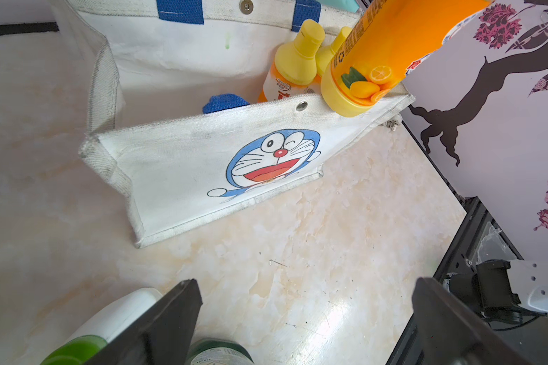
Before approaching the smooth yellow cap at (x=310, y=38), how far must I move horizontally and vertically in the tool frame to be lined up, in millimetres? Right 6 millimetres, then up 85 millimetres.
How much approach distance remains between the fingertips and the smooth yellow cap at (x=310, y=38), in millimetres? Approximately 217 millimetres.
